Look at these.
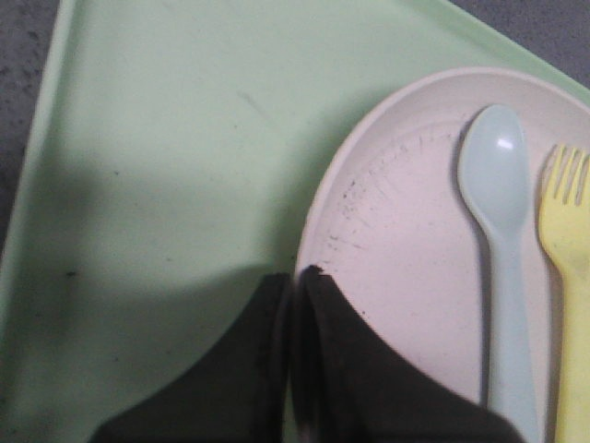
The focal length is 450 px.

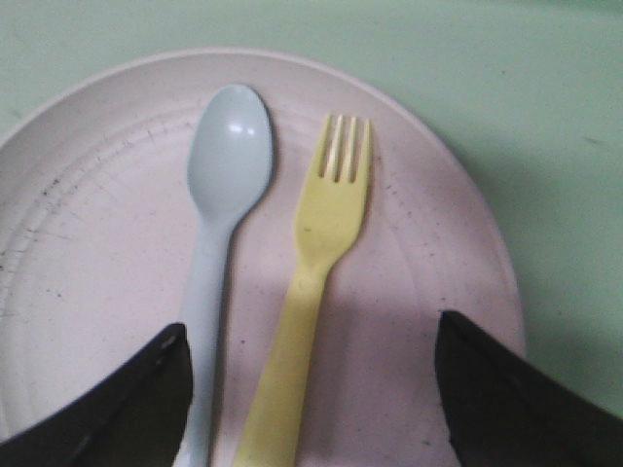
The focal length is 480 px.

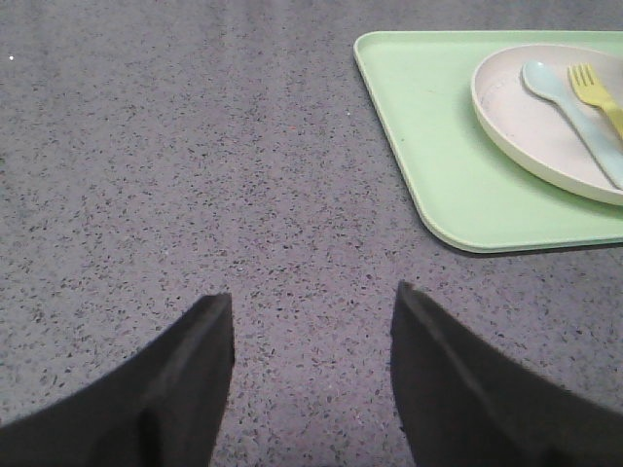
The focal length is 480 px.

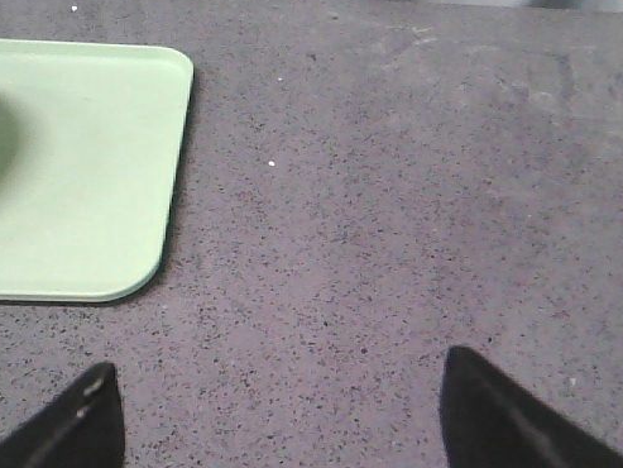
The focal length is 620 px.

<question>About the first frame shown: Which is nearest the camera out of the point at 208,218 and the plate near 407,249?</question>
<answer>The point at 208,218</answer>
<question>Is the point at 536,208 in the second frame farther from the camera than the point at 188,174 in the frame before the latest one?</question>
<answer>No</answer>
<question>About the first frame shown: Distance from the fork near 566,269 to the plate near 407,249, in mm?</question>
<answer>92 millimeters</answer>
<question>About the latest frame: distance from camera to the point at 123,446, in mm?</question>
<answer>108 millimeters</answer>
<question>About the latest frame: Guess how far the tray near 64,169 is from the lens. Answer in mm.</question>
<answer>429 millimeters</answer>
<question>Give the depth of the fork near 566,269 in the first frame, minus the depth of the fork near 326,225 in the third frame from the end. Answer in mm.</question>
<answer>31 millimeters</answer>
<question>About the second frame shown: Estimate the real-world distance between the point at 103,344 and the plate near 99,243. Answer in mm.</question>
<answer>38 millimeters</answer>
